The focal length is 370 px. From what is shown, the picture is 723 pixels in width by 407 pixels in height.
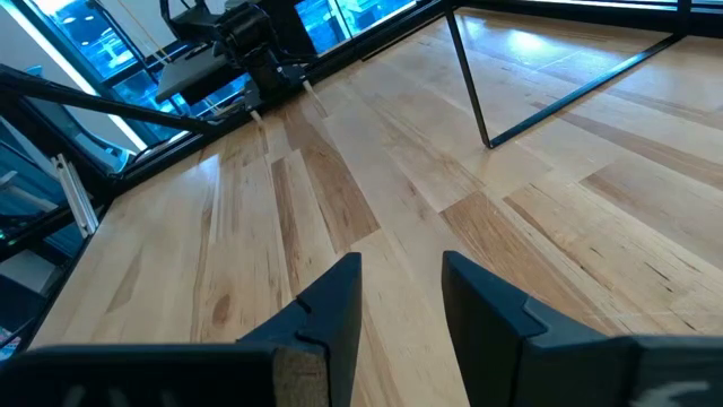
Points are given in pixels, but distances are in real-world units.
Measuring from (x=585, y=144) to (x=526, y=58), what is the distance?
183mm

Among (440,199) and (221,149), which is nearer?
(440,199)

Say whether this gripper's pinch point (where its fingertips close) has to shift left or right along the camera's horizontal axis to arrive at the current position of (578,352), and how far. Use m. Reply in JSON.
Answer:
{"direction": "right", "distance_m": 0.017}

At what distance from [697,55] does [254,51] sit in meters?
0.58

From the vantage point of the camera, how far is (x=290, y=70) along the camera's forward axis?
0.69 meters

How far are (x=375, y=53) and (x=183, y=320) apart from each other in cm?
53.6

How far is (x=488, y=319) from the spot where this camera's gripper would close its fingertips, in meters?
0.04

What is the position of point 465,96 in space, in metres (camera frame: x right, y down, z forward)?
(0.109, -0.120, 0.409)

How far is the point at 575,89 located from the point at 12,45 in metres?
3.73

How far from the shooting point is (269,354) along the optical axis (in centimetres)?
3.4

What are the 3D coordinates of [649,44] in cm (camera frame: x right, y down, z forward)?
(26.0, -14.8, 33.8)

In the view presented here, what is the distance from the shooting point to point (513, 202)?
265 millimetres

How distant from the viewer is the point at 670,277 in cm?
18.5

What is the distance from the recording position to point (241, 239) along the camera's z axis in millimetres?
385

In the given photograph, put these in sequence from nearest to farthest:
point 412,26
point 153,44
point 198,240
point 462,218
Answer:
point 462,218 → point 198,240 → point 412,26 → point 153,44

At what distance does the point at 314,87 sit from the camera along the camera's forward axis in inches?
26.19

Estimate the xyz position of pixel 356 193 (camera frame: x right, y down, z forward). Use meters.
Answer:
(-0.012, -0.010, 0.357)

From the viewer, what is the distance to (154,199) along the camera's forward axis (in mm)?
584

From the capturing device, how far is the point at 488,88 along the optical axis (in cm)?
40.0

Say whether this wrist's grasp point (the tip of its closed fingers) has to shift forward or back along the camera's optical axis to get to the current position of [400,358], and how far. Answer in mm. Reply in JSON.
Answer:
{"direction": "forward", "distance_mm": 104}

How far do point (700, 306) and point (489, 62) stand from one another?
1.156 ft

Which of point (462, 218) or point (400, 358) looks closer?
point (400, 358)

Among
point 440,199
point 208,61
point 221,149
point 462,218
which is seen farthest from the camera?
point 208,61

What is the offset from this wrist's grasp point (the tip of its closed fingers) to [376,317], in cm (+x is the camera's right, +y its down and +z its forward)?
(-0.5, 5.6, 13.3)

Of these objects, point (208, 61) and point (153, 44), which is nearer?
point (208, 61)

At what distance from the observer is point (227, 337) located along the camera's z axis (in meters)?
0.28

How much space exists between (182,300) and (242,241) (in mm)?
78
